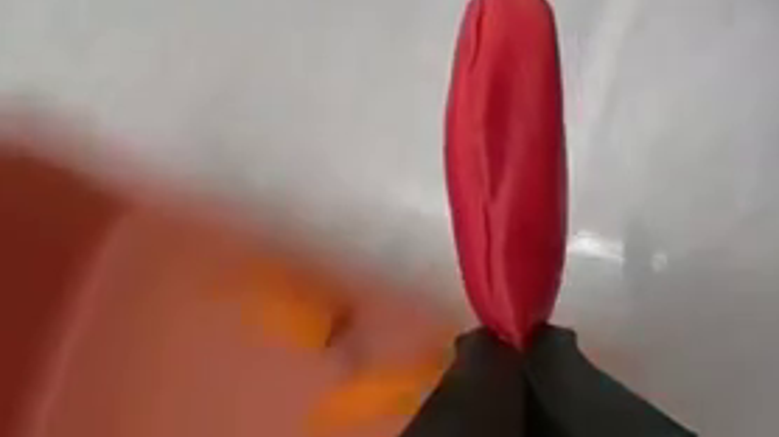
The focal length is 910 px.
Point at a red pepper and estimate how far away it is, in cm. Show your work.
Position in the image: (505, 107)
Edge pixels: (448, 158), (565, 151)
Span in the image = √((565 − 448)² + (158 − 151)²) = 117 px
Real span ≈ 1.4 cm
Depth = focal length × real span ÷ span in the image = 910 × 1.4 ÷ 117 = 10.9 cm
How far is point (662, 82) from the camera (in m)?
0.28
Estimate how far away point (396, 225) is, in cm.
29.5
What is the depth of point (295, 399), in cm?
29.7
